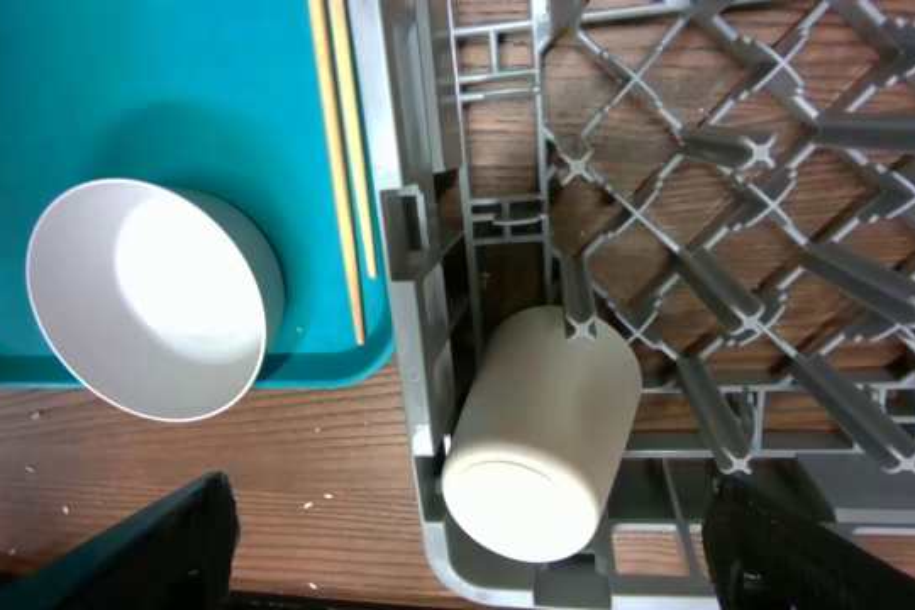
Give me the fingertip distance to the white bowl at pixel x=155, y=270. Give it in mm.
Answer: Distance from the fingertips to the white bowl at pixel x=155, y=270: 268mm.
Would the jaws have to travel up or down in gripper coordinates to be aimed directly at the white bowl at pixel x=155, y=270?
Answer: You'd move down.
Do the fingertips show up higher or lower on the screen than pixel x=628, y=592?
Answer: In the frame, the fingertips appear higher than pixel x=628, y=592.
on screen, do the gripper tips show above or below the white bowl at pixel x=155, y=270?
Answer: The gripper tips appear below the white bowl at pixel x=155, y=270 in the photo.
